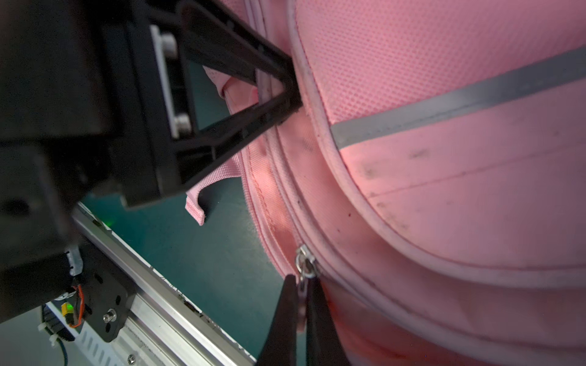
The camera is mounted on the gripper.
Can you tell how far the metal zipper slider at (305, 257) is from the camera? 10.0 centimeters
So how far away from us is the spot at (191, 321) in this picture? 20.7 centimeters
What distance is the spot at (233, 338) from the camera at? 19.6 centimeters
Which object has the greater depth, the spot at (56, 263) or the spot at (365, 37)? the spot at (56, 263)
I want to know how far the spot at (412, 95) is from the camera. 6.3 centimeters
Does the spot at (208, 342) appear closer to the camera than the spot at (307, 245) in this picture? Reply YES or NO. NO
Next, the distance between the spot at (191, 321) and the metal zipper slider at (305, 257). 18.0 centimeters
